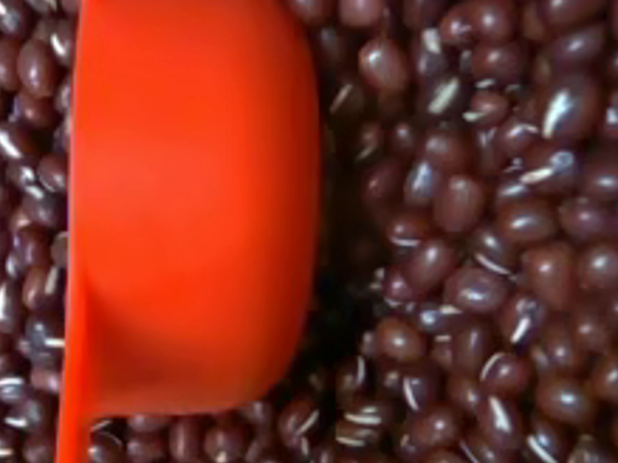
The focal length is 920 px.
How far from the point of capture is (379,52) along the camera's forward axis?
11.9 cm

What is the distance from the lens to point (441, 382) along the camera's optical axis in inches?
4.94

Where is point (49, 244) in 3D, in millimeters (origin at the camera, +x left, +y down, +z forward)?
(38, 2, 133)

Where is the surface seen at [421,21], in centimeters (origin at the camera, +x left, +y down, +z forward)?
(-1.3, -2.5, 11.9)

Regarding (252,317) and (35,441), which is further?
(35,441)

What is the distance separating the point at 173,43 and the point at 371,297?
0.141 feet

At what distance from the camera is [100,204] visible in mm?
106

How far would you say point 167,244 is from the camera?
10.7 cm

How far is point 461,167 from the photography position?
0.120m

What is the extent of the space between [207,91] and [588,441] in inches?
2.36

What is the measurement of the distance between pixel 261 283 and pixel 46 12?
0.055 m

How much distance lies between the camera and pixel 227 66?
11.3 cm

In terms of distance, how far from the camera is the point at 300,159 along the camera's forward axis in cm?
11.5

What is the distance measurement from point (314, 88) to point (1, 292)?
0.183 ft

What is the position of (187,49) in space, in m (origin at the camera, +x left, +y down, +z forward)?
(0.015, -0.022, 0.112)

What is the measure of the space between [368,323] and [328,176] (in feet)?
0.068

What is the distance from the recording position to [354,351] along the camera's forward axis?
130mm

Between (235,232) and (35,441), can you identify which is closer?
(235,232)

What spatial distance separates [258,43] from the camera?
0.116 meters
